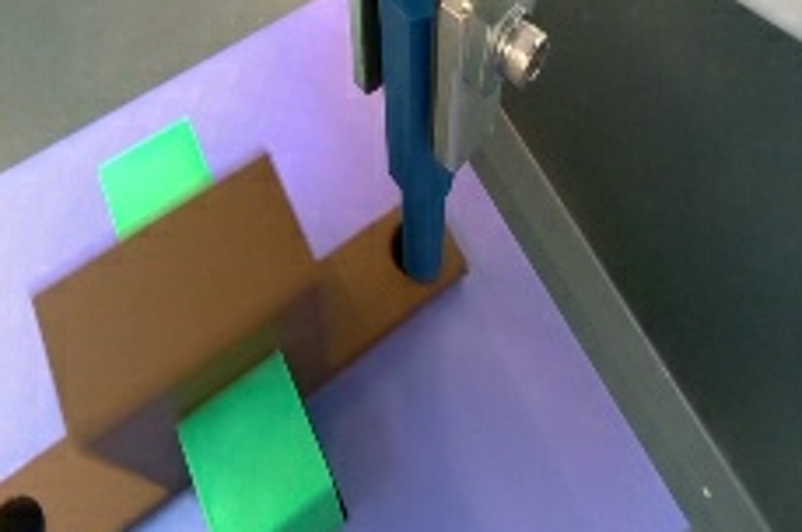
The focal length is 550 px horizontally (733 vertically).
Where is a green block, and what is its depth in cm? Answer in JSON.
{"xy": [264, 484], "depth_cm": 13.6}
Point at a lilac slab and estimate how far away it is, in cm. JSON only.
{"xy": [499, 495], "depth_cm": 18.7}
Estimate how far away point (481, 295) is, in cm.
21.4
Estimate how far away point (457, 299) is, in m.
0.213
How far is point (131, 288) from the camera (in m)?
0.128
